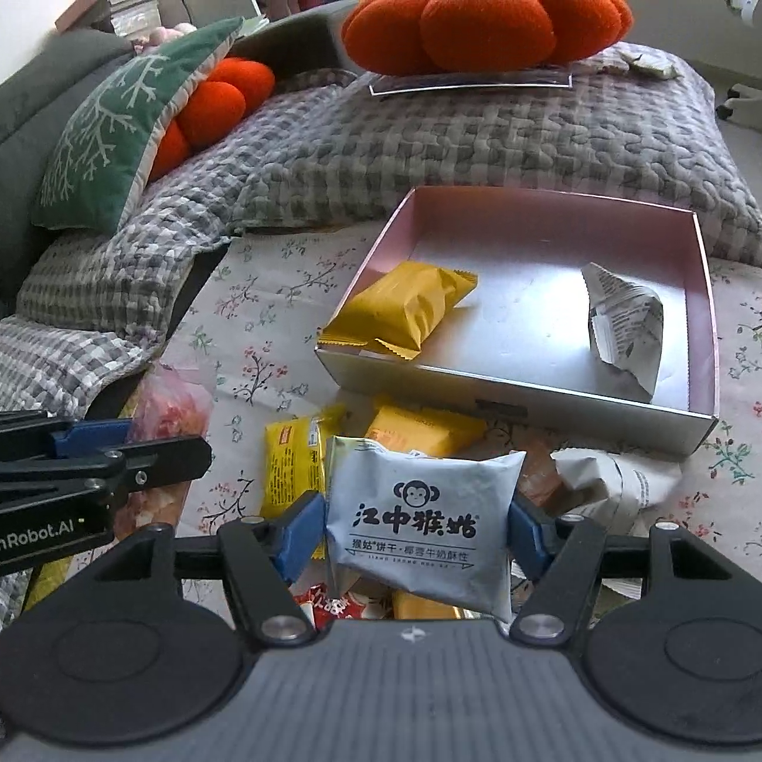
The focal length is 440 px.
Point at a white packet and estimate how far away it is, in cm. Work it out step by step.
Location: (413, 522)
Endpoints: (413, 593), (425, 456)
Apparent size = √((425 − 413)² + (593 − 456)²) = 138 px
True size ≈ 4.3 cm
Distance from the camera = focal length × true size ÷ apparent size = 440 × 4.3 ÷ 138 = 13.7 cm
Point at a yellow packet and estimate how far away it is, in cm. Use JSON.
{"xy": [393, 316], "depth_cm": 26.6}
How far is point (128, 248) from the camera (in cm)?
40.5
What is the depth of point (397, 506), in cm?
13.0
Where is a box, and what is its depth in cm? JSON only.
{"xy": [510, 353], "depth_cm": 30.0}
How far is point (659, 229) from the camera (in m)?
0.30
